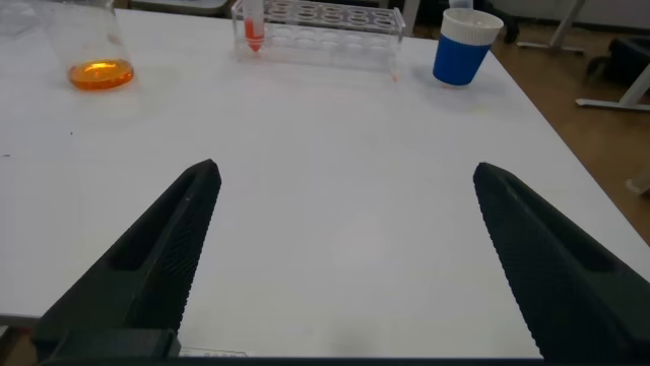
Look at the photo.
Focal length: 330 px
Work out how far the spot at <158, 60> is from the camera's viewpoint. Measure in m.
That's 0.478 m.

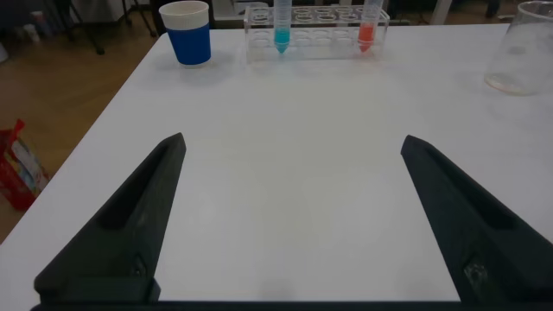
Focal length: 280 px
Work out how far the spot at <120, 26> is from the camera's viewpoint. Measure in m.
That's 2.726 m.

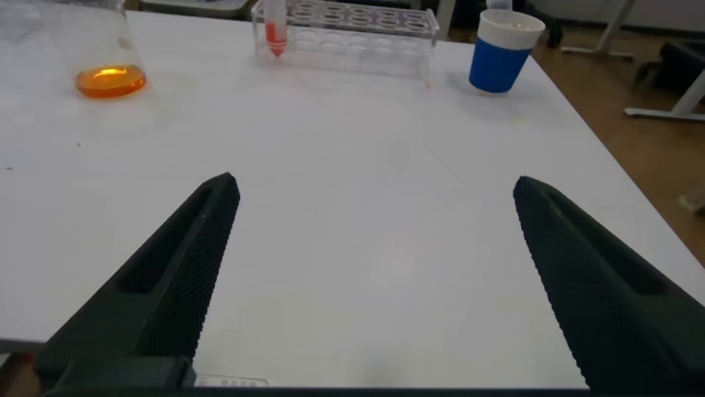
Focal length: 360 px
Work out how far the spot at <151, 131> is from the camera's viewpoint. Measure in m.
That's 0.373 m.

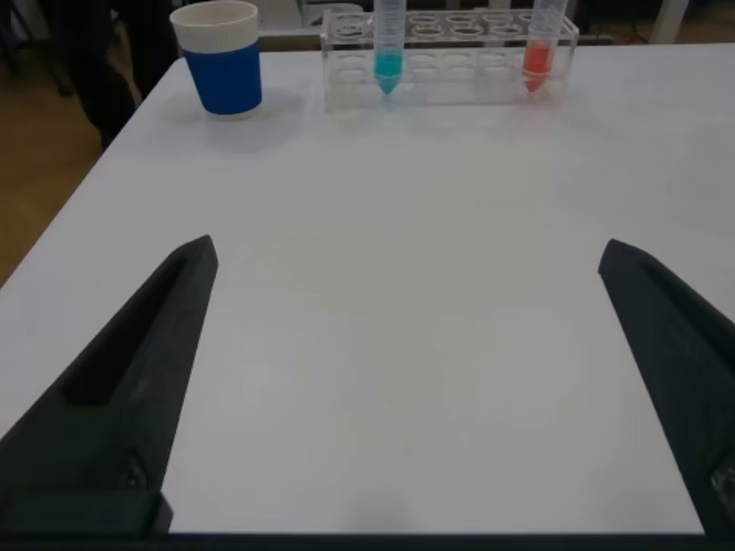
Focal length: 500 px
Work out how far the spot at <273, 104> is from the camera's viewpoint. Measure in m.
That's 0.509 m.

